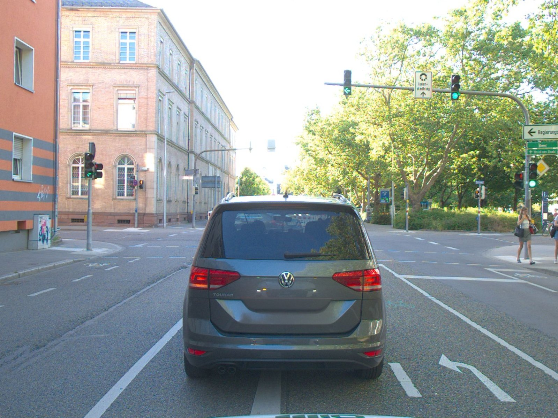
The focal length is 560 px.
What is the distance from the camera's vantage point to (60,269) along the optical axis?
1427 cm

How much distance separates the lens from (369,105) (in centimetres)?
4016

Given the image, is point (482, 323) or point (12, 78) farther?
point (12, 78)

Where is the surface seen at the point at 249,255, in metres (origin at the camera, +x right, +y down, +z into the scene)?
(-0.23, 0.35, 4.44)

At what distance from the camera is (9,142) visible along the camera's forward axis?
16.7m

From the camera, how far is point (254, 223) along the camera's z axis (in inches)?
179

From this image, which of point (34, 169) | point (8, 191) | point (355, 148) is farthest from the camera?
point (355, 148)

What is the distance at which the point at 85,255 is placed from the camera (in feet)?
58.3

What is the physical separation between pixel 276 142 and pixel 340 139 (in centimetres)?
1935

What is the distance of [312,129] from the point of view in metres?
62.3

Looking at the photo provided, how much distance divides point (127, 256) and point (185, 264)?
3007 millimetres

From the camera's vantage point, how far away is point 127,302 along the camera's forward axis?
9.21 meters

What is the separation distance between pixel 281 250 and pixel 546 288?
9.44 m

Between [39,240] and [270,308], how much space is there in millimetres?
16127

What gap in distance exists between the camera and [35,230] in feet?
60.5

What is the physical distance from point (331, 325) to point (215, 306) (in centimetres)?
93

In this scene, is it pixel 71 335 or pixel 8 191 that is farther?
pixel 8 191

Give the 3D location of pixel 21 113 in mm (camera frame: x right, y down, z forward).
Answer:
(-7884, -2790, 17404)

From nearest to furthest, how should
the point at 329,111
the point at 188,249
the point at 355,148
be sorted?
the point at 188,249, the point at 355,148, the point at 329,111

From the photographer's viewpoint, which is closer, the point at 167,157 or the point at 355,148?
the point at 167,157

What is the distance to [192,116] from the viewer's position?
4933 centimetres

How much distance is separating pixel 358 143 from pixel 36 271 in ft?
159

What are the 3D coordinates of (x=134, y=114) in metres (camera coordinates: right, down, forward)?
(-9.56, -6.00, 37.50)
